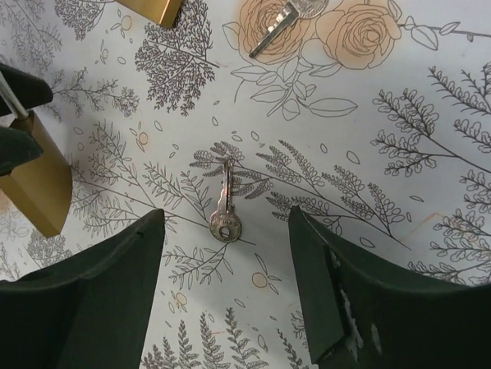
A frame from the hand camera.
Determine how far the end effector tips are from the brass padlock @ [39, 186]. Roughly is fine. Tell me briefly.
About 4 inches straight-line.

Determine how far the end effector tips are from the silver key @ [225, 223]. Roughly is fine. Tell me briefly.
About 1 inch straight-line.

